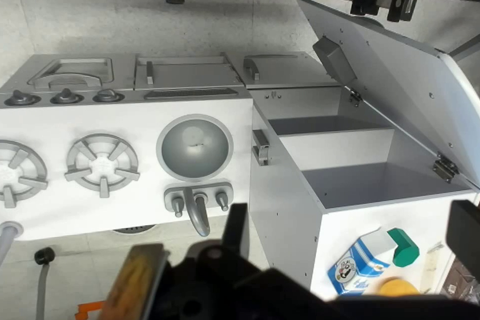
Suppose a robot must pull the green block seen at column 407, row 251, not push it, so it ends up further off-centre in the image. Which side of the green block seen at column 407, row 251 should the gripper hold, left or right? Right.
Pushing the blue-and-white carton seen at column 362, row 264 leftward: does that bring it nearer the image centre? Yes.
